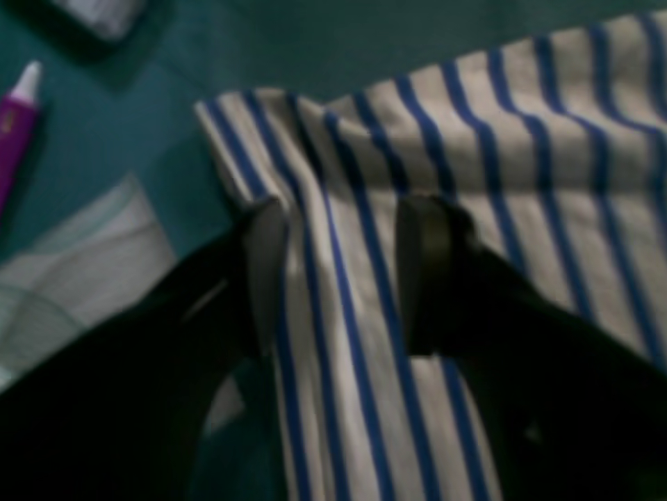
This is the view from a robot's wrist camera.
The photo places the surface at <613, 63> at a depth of 5.4 inches.
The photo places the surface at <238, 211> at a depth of 6.7 inches.
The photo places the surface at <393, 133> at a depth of 5.8 inches.
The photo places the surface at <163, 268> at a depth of 7.0 inches.
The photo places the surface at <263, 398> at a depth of 6.3 inches.
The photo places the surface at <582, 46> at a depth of 5.5 inches.
